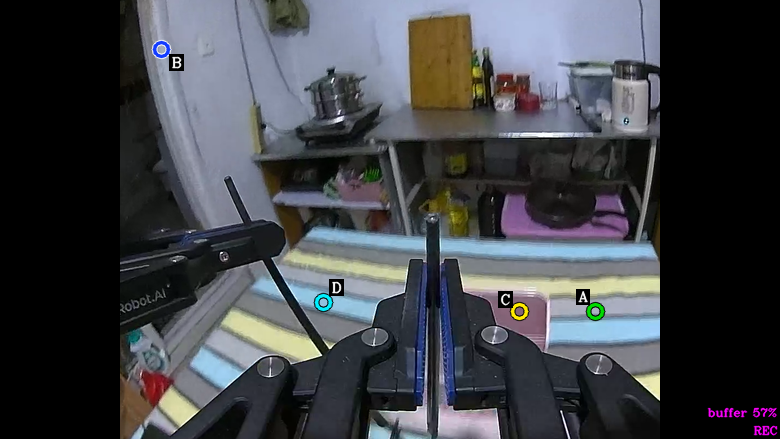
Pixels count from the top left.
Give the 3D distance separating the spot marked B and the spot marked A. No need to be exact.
~164 centimetres
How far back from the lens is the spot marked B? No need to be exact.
~103 centimetres
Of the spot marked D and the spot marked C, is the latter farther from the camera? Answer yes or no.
no
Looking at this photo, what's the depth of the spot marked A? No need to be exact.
~41 centimetres
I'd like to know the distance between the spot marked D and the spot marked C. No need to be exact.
~34 centimetres
